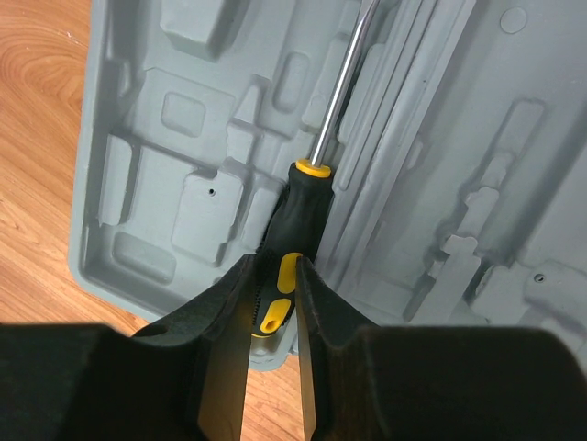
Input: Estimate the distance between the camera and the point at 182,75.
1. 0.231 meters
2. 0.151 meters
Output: 2. 0.151 meters
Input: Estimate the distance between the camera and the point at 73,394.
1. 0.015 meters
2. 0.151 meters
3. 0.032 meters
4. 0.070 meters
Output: 3. 0.032 meters
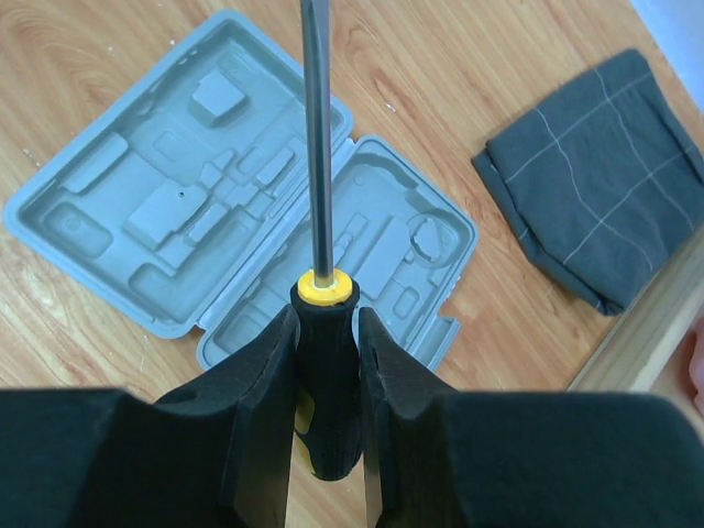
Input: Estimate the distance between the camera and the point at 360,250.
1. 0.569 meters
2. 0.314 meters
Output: 2. 0.314 meters
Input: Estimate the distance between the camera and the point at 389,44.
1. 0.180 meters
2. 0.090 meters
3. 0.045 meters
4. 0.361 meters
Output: 4. 0.361 meters
